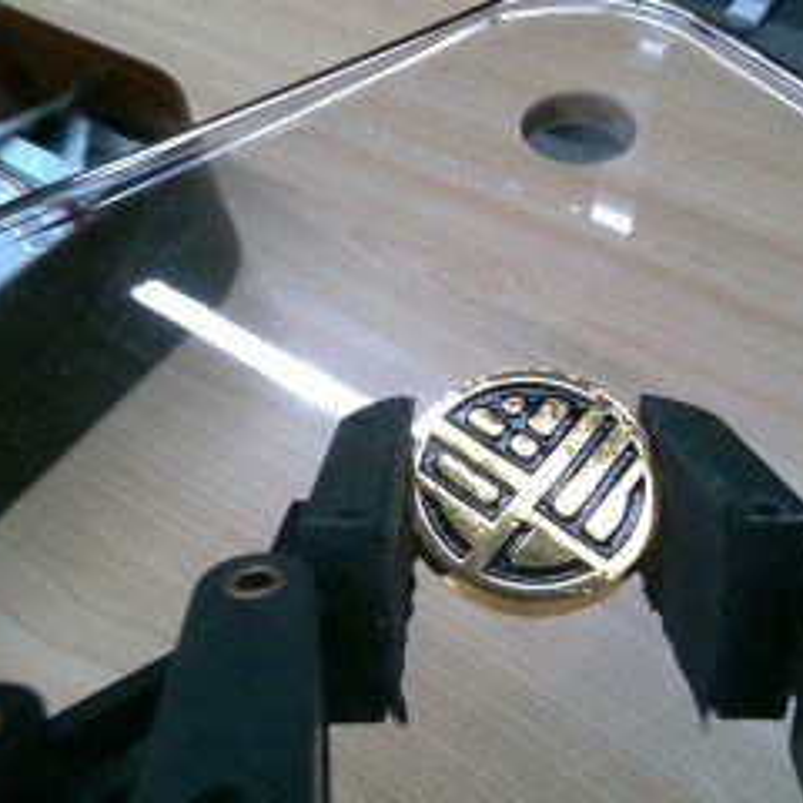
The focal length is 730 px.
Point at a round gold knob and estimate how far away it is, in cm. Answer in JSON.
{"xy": [533, 456], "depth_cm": 9.3}
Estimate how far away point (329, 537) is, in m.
0.073
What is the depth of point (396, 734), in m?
0.189
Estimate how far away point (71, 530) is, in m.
0.223
